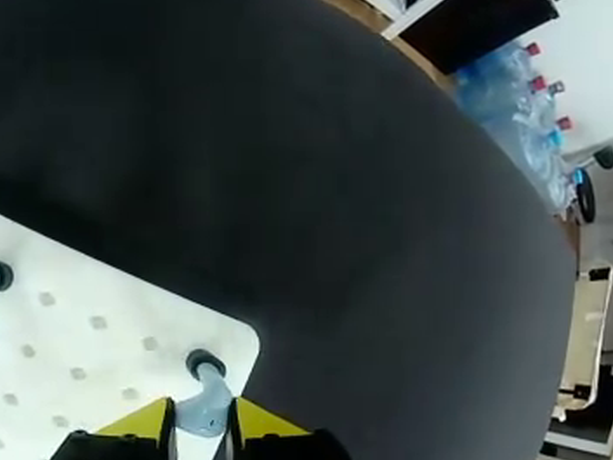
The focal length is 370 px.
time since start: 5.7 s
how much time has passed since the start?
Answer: 5.7 seconds have passed since the start.
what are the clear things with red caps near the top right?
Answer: plastic bottles
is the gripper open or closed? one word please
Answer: closed
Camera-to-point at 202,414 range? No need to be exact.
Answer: approx. 3 inches
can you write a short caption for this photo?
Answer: a gripper with yellow fingers holds a pale blue object over the corner of a white board on a dark round table.
